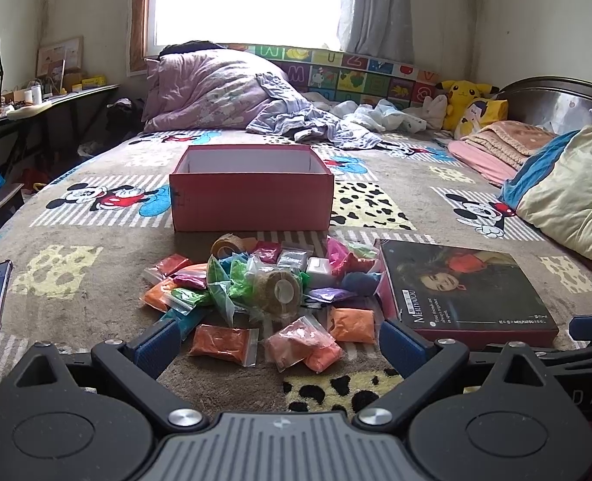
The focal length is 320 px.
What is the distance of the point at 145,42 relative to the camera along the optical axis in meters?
1.58

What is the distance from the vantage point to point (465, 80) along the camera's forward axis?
5.636 ft

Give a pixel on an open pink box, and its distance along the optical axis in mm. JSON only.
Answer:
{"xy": [250, 189], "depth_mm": 528}

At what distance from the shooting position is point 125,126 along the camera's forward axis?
1.53m

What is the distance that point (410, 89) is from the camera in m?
1.87

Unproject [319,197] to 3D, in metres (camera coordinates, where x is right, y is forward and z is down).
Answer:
(0.041, 0.557, -0.074)

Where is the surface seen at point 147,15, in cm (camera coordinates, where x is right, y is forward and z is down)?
(-90.0, 150.1, -140.3)

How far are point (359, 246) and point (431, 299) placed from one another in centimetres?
14.0

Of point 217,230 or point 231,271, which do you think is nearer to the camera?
point 231,271

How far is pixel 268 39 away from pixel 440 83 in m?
1.14

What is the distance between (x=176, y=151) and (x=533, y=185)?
3.688 ft

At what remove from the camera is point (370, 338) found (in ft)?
1.20

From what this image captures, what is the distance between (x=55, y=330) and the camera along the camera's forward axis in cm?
31.3

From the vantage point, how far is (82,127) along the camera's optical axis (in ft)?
5.65

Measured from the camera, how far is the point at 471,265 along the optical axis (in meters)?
0.48

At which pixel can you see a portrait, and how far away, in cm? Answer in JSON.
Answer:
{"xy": [461, 289], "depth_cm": 42.7}

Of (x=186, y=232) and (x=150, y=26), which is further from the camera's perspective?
(x=150, y=26)

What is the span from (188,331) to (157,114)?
134.4 centimetres

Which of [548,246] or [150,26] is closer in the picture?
[548,246]

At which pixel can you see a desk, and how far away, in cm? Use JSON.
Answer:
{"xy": [49, 106], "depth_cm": 97.2}
